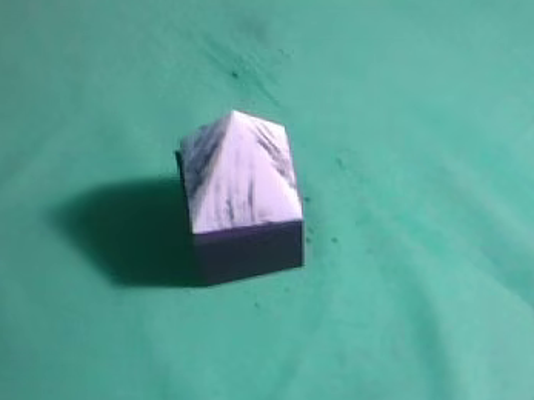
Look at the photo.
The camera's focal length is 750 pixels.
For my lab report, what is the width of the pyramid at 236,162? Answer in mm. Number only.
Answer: 60
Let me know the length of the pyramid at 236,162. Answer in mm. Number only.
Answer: 93
